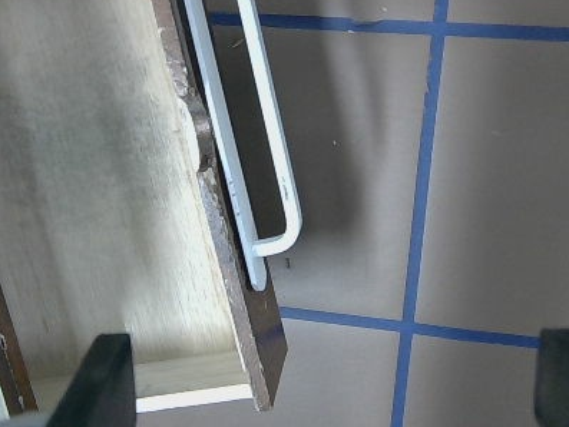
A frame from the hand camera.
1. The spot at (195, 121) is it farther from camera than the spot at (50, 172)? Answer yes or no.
No.
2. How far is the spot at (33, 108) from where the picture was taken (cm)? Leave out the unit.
41.9
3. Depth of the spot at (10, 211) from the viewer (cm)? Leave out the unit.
44.0
